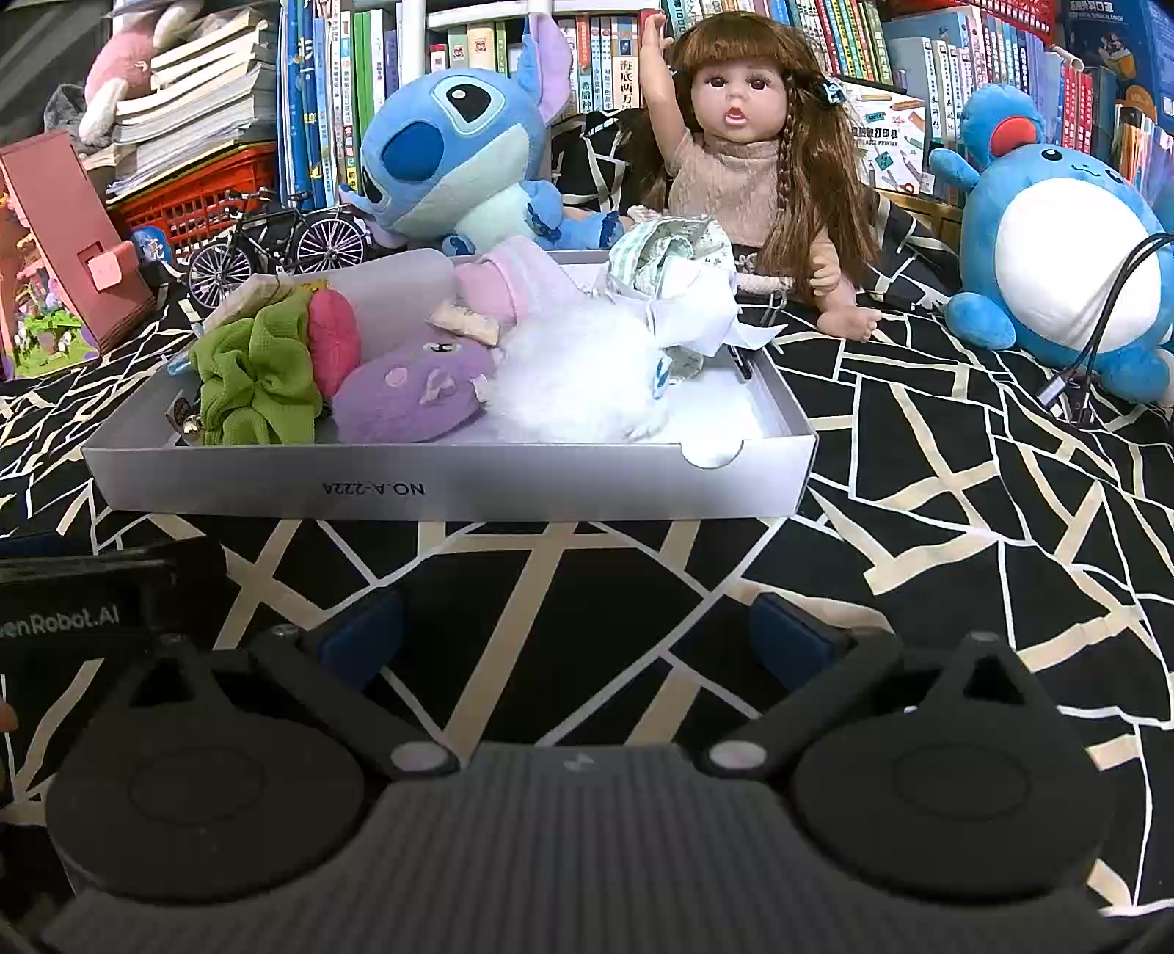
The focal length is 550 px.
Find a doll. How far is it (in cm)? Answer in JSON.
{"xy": [742, 155], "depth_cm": 31.9}
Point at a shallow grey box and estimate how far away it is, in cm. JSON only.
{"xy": [456, 489], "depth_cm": 17.6}
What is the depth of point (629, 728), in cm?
12.6
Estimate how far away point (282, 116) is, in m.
0.374
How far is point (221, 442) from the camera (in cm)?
19.3
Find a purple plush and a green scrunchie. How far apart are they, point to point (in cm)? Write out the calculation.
Purple plush: at (412, 397), depth ~ 19.6 cm
Green scrunchie: at (254, 386), depth ~ 19.3 cm
Gap in the image plane ~ 7.0 cm
Depth gap = 19.6 - 19.3 = 0.3 cm
Distance = sqrt(gap in the image plane**2 + depth gap**2) = sqrt(7.0**2 + 0.3**2) = 7.0 cm
